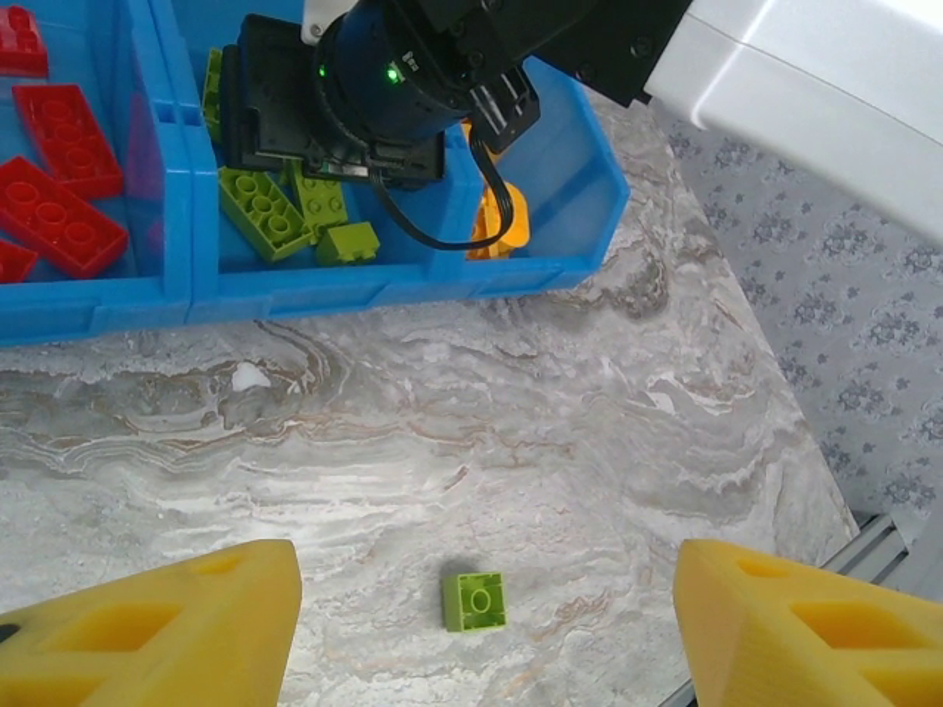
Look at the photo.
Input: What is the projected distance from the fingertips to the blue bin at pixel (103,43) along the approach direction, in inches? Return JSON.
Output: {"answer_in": 11.9}
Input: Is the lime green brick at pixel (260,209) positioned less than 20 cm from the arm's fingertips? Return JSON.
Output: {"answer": false}
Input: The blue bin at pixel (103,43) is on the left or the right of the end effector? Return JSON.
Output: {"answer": "left"}
